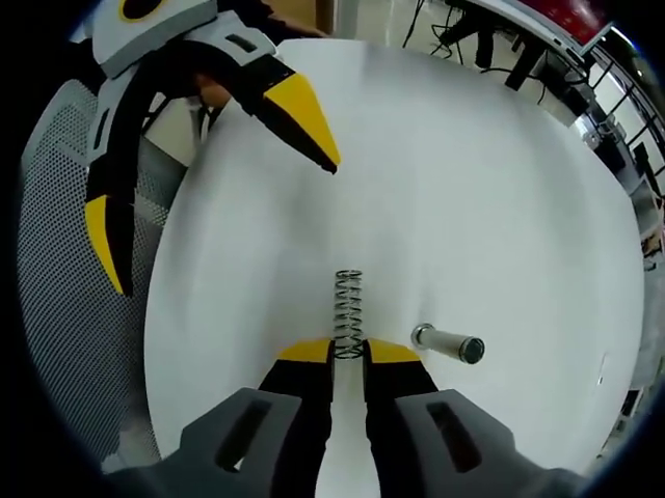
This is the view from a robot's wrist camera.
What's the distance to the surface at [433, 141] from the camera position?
16.3 centimetres
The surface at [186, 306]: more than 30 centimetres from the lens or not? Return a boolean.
false
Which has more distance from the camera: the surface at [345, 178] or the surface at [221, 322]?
the surface at [345, 178]
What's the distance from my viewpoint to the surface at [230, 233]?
13.6 centimetres
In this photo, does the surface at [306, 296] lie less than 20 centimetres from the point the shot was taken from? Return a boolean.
true
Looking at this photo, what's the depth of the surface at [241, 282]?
12.7 centimetres
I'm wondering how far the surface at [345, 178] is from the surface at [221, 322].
12.7 centimetres
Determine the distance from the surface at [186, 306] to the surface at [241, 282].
4.8 centimetres
